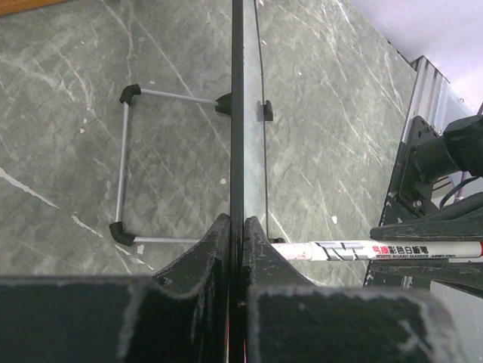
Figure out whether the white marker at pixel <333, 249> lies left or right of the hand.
right

